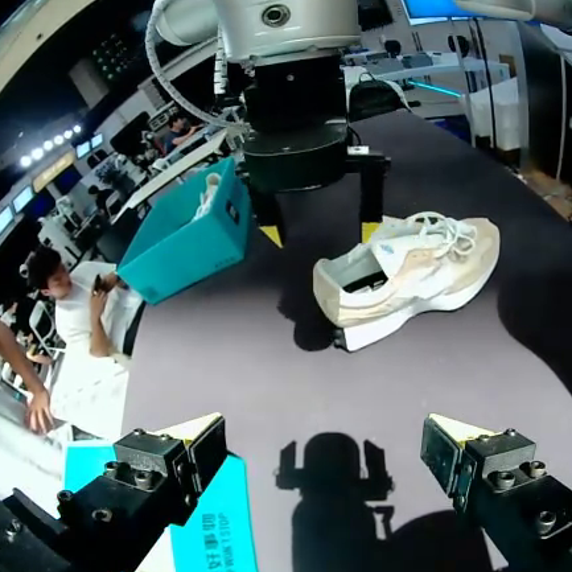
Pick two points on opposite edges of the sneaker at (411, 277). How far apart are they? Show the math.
Actual size ≈ 13.7 cm
Edges: (386, 215), (426, 312)
Size in pixels = √((426 − 386)² + (312 − 215)²) = 105 px
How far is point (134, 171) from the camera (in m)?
4.24
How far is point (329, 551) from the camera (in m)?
0.23
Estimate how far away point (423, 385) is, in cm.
31.6
